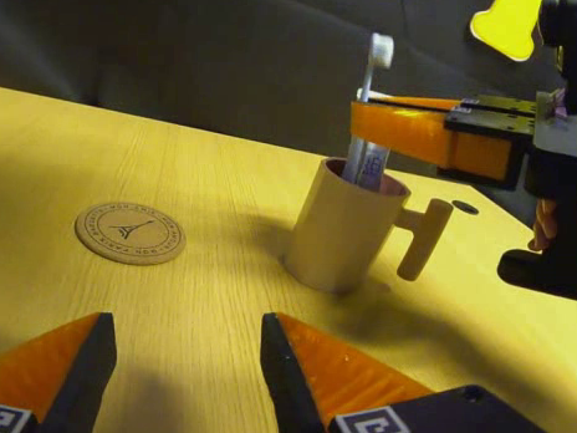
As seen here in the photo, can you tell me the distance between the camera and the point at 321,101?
0.603 metres

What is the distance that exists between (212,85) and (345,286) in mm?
393

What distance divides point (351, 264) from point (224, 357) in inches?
5.39

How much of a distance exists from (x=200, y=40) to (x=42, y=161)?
0.975 ft

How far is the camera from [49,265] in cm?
22.8

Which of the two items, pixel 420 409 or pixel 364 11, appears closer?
pixel 420 409

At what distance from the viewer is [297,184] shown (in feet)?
1.770

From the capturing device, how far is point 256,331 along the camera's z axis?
256 millimetres

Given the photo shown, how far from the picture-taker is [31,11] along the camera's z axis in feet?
1.306

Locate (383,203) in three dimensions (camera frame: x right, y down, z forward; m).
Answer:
(0.071, -0.009, 0.290)

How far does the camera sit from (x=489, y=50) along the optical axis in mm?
595

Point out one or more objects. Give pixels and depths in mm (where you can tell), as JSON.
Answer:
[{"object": "toothpaste", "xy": [368, 159], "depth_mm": 299}, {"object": "cup", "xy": [341, 225], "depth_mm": 300}, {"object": "toothbrush", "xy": [382, 49]}, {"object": "round coaster", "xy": [131, 233], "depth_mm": 299}]

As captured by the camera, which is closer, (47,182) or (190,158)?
(47,182)

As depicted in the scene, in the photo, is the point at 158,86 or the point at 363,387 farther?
the point at 158,86

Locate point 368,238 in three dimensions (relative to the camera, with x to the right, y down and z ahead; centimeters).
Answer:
(6.2, 2.0, 30.5)

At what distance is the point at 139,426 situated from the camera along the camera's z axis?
16.0cm

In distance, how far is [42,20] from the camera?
414 millimetres

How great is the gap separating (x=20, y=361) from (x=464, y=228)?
625mm
